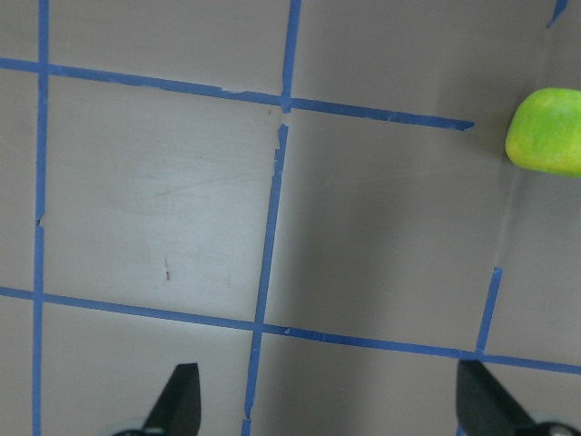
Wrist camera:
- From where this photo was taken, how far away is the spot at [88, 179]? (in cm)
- ~42.9cm.
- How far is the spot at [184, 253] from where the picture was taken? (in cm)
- ~44.2cm.
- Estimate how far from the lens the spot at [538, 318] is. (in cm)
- ~44.6cm.
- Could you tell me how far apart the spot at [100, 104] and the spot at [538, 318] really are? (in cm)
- ~50.2cm.
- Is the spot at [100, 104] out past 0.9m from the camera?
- Nope.
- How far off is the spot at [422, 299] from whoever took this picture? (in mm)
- ~445mm.
